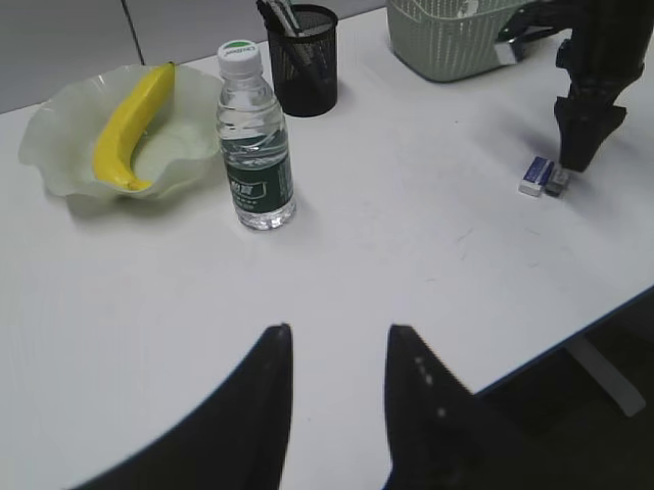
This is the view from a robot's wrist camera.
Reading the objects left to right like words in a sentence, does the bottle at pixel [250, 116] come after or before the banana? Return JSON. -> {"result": "after"}
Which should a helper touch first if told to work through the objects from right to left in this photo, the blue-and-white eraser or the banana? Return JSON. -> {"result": "the blue-and-white eraser"}
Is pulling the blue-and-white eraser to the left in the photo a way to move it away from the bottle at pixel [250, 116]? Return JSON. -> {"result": "no"}
